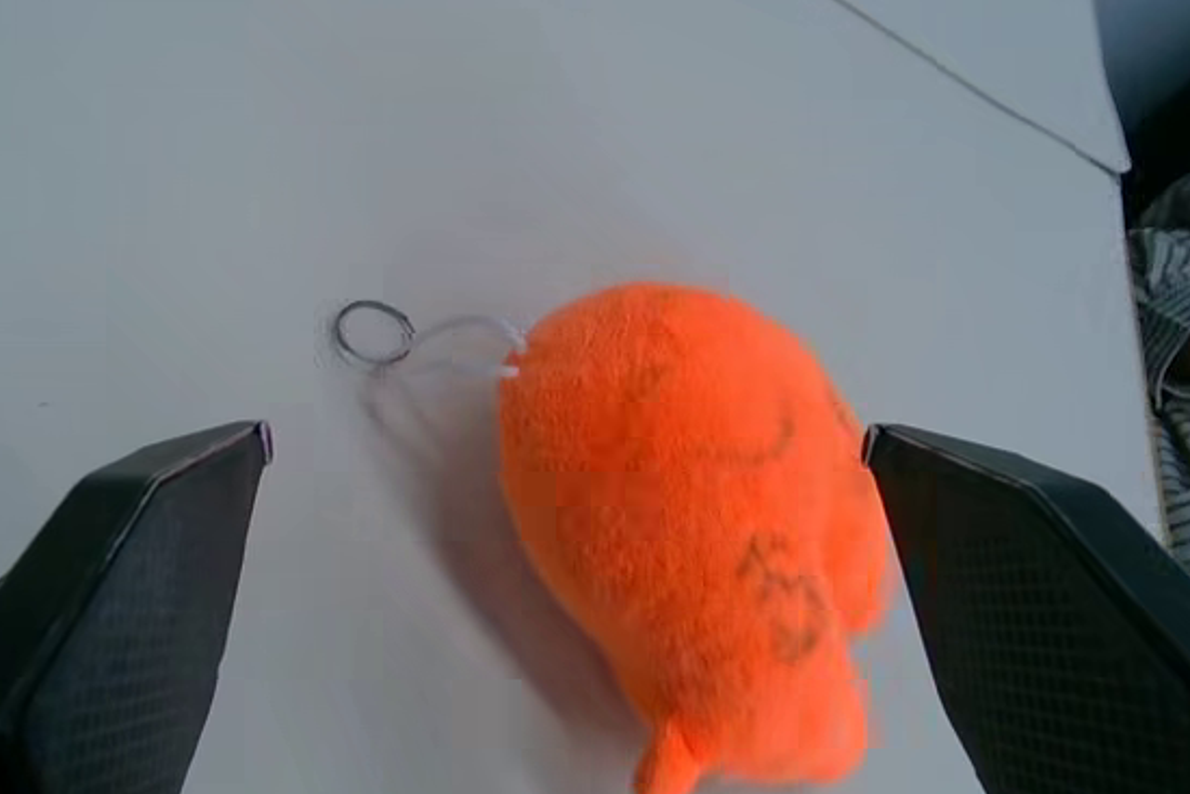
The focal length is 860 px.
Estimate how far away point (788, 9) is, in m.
0.317
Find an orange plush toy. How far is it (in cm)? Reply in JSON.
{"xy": [691, 498], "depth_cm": 13.8}
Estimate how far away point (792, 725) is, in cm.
13.9
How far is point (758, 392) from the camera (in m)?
0.148
